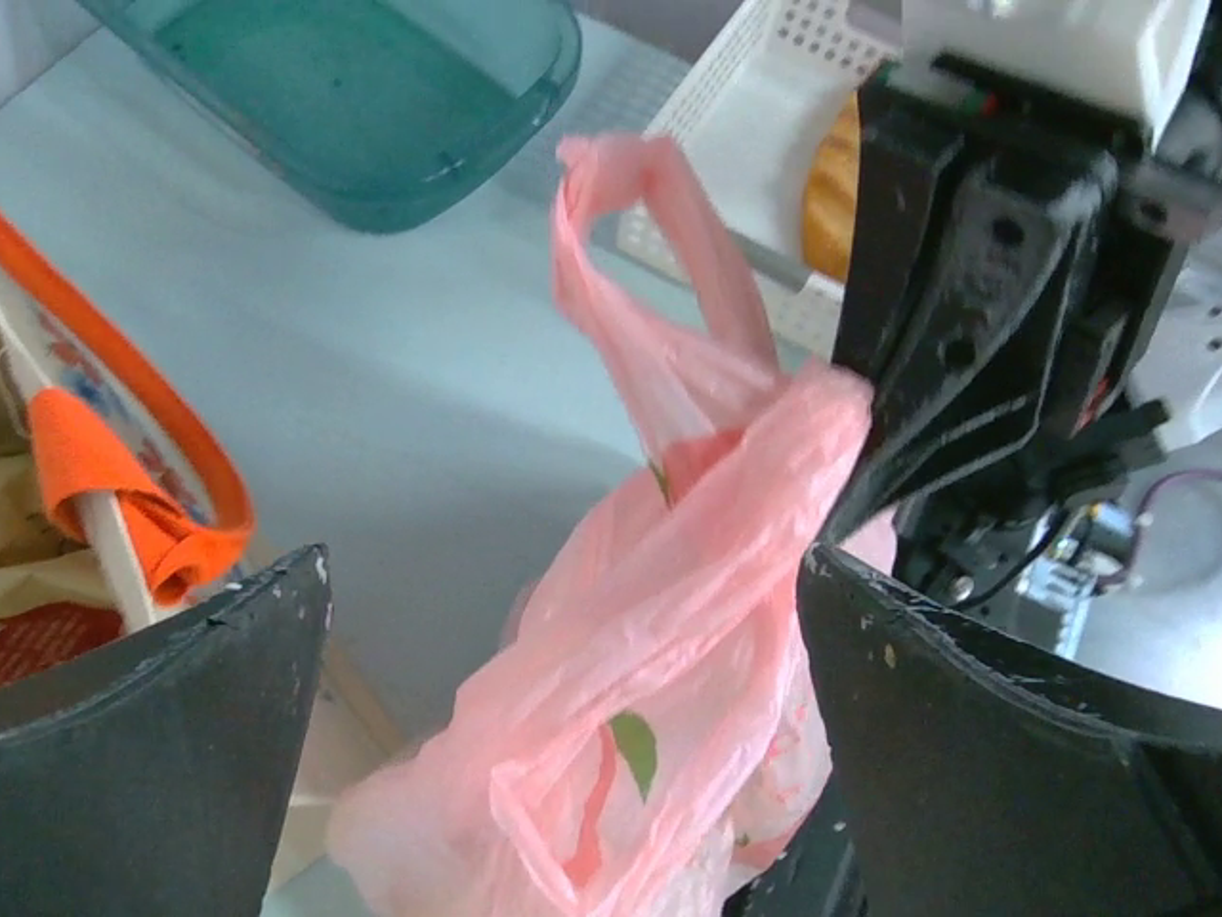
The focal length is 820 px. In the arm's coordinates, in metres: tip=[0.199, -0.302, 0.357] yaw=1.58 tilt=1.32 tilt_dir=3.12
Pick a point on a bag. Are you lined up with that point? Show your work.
Bag: at (611, 791)
Spot straight below the gripper: (530, 668)
Gap right in the picture ≈ 0.025 m
Gap up in the picture ≈ -0.032 m
Picture right, in the arm's axes = (cos(yaw), sin(yaw)) = (cos(1.58), sin(1.58)) = (-0.009, 1.000)
Picture up, in the arm's axes = (-sin(yaw), cos(yaw)) = (-1.000, -0.009)
Move = gap right · picture right + gap up · picture up = 0.025 · (-0.009, 1.000) + (-0.032) · (-1.000, -0.009) = (0.032, 0.025) m
New position = tip + move = (0.199, -0.302) + (0.032, 0.025) = (0.231, -0.277) m
Distance to move = √(0.032² + 0.025²) = 0.041 m
Lined up (within 0.02 m)? 0.041 ≥ 0.02, so no
